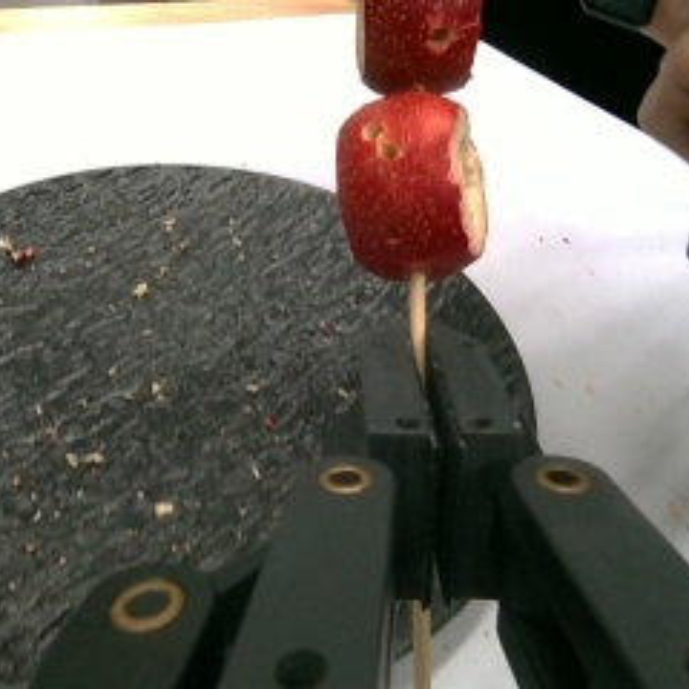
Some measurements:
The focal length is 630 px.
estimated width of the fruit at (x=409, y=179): 2 centimetres.
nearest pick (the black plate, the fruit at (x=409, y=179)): The fruit.
